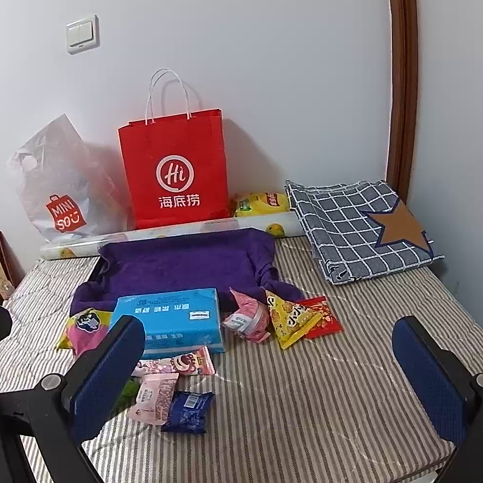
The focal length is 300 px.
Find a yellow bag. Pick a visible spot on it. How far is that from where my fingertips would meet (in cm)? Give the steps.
Where the fingertips would meet: pixel (272, 315), depth: about 12.9 cm
Yellow bag: pixel (291, 319), depth: about 40.0 cm
Forward = object depth - fingertip depth = 40.0 - 12.9 = 27.1 cm
Right of the fingertips: about 2.9 cm
Down from the fingertips: about 8.2 cm
Straight-line distance = sqrt(forward^2 + right^2 + down^2) = sqrt(27.1^2 + 2.9^2 + 8.2^2) = 28.5 cm
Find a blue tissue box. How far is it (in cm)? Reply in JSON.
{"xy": [181, 321], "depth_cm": 36.3}
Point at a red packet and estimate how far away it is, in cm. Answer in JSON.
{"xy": [328, 325], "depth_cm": 41.3}
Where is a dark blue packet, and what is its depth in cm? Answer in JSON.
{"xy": [190, 408], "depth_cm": 29.0}
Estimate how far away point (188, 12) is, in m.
0.53
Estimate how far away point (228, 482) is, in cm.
22.3
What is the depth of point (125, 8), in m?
0.49
